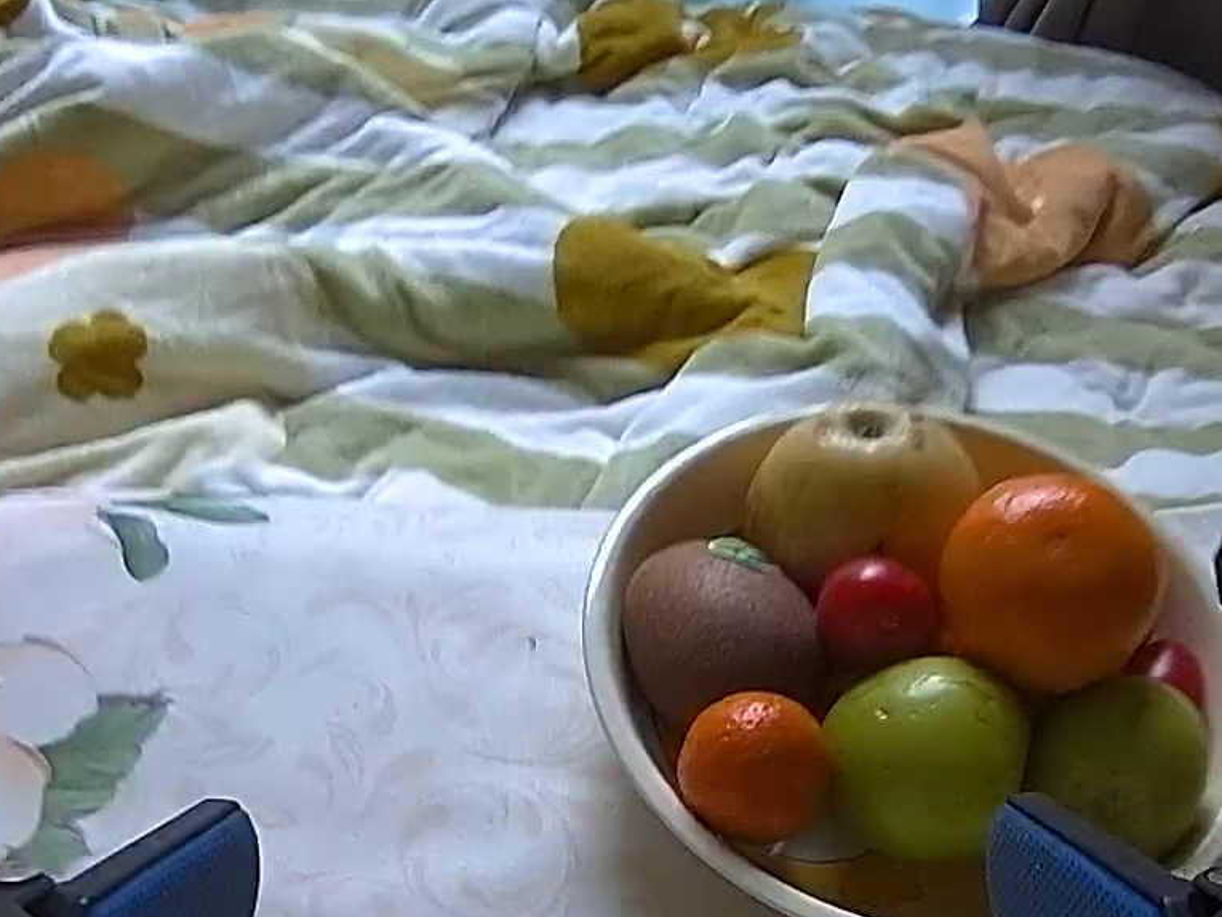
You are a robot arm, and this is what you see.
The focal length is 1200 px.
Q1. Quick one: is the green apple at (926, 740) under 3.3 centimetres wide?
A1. no

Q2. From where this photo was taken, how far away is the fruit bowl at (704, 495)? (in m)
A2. 0.372 metres

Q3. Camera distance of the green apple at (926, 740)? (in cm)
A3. 28.0 centimetres

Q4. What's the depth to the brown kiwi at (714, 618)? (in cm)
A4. 31.3 centimetres

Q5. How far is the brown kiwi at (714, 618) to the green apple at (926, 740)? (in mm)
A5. 66 millimetres

